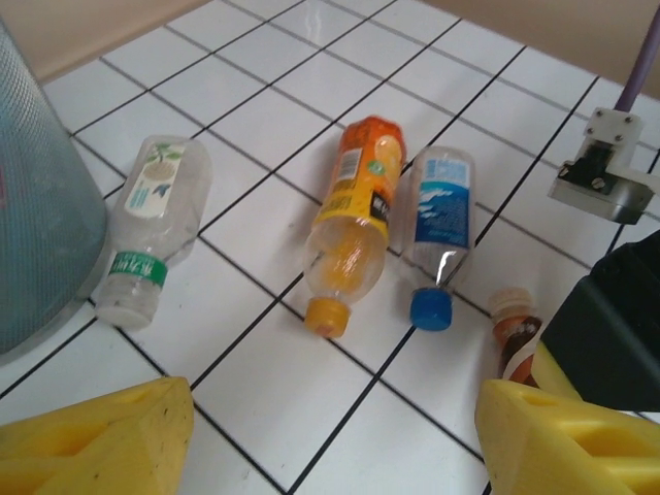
The distance of the brown bottle at (513, 330) from the bin wall at (31, 237) is about 33 cm.
Between the brown bottle at (513, 330) and the spot at pixel (592, 371), the one closer to the camera is the spot at pixel (592, 371).
From the viewpoint of this photo, the bin wall at (31, 237) is 26 cm away.
Of the spot at pixel (449, 310) and the spot at pixel (552, 28), nearest the camera position is the spot at pixel (449, 310).
